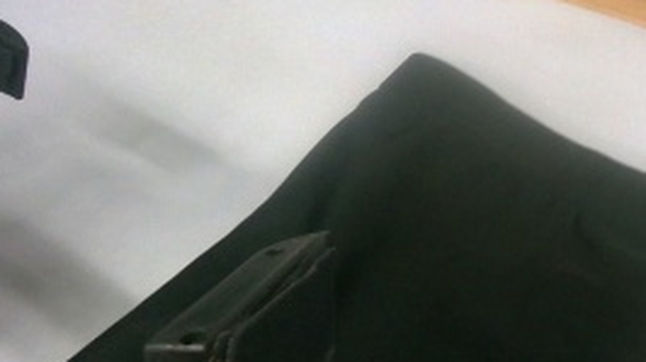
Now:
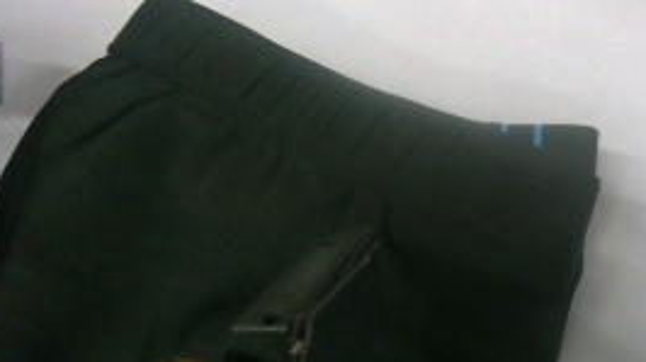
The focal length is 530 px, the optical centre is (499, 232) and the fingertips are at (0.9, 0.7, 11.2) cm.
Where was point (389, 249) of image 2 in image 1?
[577, 238]
